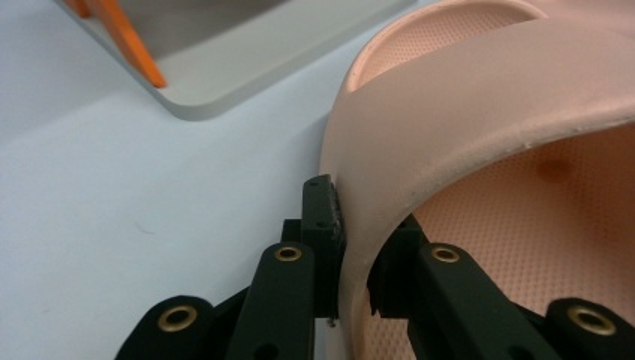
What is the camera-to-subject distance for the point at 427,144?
72 millimetres

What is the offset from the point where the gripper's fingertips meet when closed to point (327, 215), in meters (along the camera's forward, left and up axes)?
(-0.030, 0.007, -0.001)

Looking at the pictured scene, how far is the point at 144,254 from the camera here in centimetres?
14.4

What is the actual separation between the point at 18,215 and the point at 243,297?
0.151 m

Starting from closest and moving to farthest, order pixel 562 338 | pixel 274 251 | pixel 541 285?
pixel 562 338, pixel 274 251, pixel 541 285

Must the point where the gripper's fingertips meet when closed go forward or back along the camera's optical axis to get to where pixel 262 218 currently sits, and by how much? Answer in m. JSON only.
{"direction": "forward", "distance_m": 0.042}

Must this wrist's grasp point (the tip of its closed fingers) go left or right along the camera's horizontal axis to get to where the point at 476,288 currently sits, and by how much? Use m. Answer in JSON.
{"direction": "right", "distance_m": 0.020}

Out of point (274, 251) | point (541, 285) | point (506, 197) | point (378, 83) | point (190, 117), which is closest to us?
point (274, 251)

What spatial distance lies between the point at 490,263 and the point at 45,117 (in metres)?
0.251

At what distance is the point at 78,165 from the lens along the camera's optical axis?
0.171 meters

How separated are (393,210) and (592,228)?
13.6cm

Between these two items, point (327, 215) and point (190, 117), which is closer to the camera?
point (327, 215)

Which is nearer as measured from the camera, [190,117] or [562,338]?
[562,338]

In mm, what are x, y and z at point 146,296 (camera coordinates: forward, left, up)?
(133, 71, -48)

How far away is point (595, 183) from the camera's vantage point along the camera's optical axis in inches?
6.15

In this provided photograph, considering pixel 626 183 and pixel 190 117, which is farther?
pixel 190 117

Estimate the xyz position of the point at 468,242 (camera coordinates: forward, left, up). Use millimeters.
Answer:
(147, -68, -28)

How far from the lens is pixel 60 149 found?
17.8cm

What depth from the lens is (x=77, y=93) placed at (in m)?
0.204

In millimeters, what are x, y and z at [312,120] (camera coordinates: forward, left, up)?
(195, 3, 36)

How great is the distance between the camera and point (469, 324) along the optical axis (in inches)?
2.03

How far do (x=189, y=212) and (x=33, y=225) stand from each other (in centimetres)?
7.1

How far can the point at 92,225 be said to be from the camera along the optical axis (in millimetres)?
151

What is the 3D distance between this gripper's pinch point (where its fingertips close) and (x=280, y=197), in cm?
5.7

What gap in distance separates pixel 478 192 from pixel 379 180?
0.360 feet

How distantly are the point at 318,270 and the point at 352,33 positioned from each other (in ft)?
0.696

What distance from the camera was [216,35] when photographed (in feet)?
0.761
